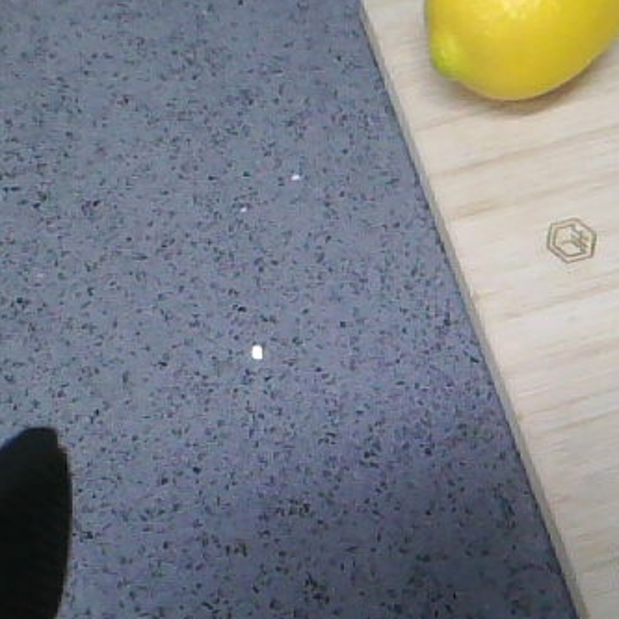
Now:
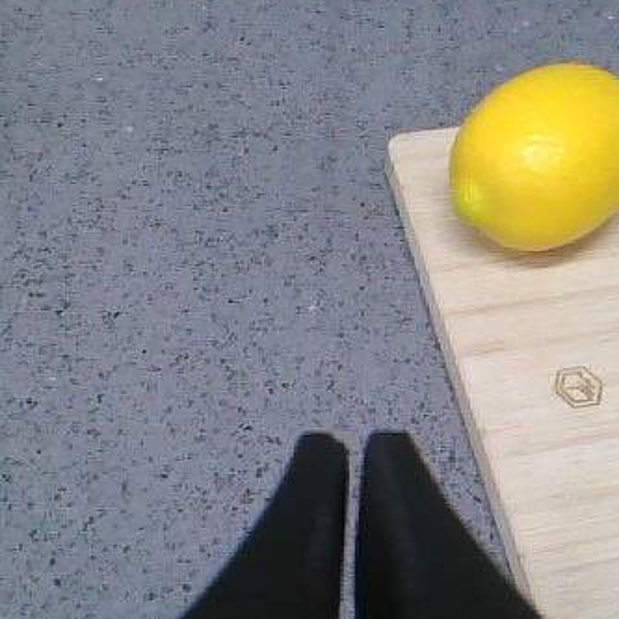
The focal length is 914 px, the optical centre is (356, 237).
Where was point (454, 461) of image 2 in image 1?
[449, 325]
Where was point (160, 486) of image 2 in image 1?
[160, 374]
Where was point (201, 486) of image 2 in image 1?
[201, 370]
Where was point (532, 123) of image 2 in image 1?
out of view
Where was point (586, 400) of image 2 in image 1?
[579, 254]
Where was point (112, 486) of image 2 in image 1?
[113, 378]
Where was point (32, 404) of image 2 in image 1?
[23, 303]
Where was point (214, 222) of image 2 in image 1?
[185, 92]
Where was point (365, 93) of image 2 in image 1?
out of view
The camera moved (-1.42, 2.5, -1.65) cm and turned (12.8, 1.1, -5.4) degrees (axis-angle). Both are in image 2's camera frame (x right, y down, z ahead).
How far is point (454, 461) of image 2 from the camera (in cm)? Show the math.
In image 1: (449, 325)
Lens distortion: small
Corrected for the turn = (449, 325) rotated by (-12.8, -1.1, 5.4) degrees = (416, 547)
Parallax in y = 547 − 461 = 86 px
Pixels from centre = 547 − 237 = 310 px
Depth = (focal length × move down − pixels from centre × move ahead) / parallax = (914 × 2.5 − 310 × (-1.65)) / 86 = (2285 − (-511.5)) / 86 = 2796.5 / 86 = 32.5 cm
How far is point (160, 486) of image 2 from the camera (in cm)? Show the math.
In image 1: (160, 374)
Lens distortion: small
Corrected for the turn = (160, 374) rotated by (-12.8, -1.1, 5.4) degrees = (106, 573)
Parallax in y = 573 − 486 = 87 px
Pixels from centre = 573 − 237 = 336 px
Depth = (focal length × move down − pixels from centre × move ahead) / parallax = (914 × 2.5 − 336 × (-1.65)) / 87 = (2285 − (-554.4)) / 87 = 2839.4 / 87 = 32.6 cm
